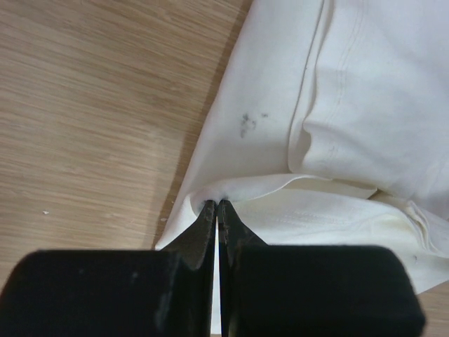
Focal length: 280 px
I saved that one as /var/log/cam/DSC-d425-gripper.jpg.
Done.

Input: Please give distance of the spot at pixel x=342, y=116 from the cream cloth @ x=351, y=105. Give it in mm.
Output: 8
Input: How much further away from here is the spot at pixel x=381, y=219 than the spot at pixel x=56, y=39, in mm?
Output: 68
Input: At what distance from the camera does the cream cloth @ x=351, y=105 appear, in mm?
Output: 173
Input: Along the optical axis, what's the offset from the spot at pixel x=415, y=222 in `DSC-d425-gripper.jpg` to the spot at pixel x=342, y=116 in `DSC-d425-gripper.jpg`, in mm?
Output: -31
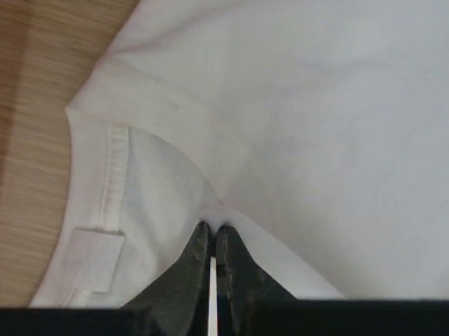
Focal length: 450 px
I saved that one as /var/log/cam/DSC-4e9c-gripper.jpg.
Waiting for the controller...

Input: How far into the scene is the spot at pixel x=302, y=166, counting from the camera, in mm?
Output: 236
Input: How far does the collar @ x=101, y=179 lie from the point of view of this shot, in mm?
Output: 235
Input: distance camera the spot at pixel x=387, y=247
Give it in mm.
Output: 249
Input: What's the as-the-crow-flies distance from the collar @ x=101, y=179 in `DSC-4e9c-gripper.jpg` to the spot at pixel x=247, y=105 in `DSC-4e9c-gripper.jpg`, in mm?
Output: 84
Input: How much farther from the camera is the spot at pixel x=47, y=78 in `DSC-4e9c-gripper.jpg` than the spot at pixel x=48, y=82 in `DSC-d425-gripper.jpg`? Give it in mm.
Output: 74
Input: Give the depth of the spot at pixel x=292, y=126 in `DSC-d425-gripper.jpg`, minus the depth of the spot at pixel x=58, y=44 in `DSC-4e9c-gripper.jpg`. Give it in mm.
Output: -42
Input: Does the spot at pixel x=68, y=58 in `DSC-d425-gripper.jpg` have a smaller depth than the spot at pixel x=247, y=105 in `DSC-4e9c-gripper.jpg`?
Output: yes
